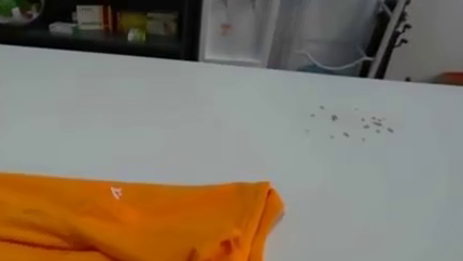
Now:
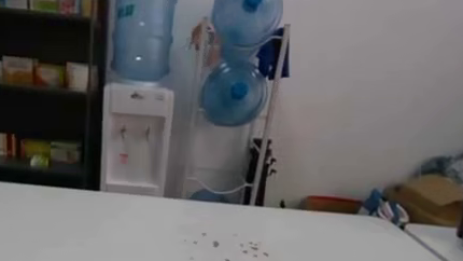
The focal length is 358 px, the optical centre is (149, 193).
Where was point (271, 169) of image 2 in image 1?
[401, 39]
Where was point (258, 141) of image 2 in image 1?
[392, 3]
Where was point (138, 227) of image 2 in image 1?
[252, 99]
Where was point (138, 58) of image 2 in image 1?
out of view
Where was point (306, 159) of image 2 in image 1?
[454, 23]
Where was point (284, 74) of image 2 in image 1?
out of view
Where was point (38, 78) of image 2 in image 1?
out of view
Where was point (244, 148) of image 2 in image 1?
[371, 13]
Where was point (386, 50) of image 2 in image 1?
out of view
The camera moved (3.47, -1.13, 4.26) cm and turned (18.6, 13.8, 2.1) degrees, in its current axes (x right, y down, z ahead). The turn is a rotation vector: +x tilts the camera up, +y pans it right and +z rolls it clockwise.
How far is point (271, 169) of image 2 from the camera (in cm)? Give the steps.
Match in image 1: (401, 39)
Lens distortion: small
Corrected for the turn = (401, 39) rotated by (-18.6, -13.8, -2.1) degrees = (273, 168)
Parallax in x = 273 − 271 = 2 px, too small to triangulate
Estimated depth ≈ 181.3 cm
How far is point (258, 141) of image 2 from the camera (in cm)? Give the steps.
Match in image 1: (392, 3)
Lens distortion: small
Corrected for the turn = (392, 3) rotated by (-18.6, -13.8, -2.1) degrees = (261, 141)
Parallax in x = 261 − 258 = 3 px, too small to triangulate
Estimated depth ≈ 177.9 cm
